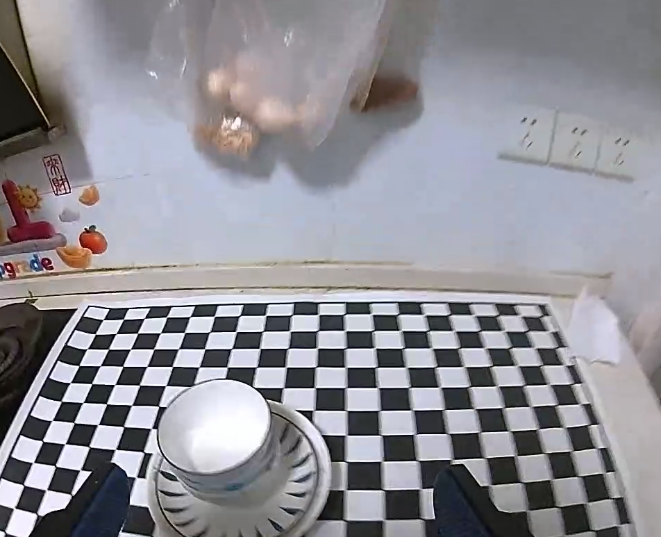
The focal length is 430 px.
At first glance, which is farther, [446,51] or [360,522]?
[446,51]

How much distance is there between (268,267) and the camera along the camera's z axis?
749 mm

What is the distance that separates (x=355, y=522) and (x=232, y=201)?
517 mm

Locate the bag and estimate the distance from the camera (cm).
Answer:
[283,19], 46.6 cm

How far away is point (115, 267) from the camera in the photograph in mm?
770

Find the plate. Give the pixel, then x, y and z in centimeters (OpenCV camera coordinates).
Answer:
(283,519), at (-4.4, 25.4, 37.9)

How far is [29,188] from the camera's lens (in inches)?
25.91

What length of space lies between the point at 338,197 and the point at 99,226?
440 mm

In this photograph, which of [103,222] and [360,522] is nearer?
[360,522]

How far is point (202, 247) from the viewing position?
29.22 inches

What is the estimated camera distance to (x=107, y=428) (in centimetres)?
50.7

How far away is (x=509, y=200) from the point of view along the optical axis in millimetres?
662

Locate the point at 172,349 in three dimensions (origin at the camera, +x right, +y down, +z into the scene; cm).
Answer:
(-25.2, 12.5, 63.8)

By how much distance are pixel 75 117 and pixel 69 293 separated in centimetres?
39.1

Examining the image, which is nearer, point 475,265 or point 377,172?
point 377,172

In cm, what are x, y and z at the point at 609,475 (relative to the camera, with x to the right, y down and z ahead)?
(38.4, 24.7, 43.0)

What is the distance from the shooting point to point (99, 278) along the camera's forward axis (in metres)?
0.768

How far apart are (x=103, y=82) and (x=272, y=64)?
0.282 m

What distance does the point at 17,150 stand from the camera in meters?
0.524
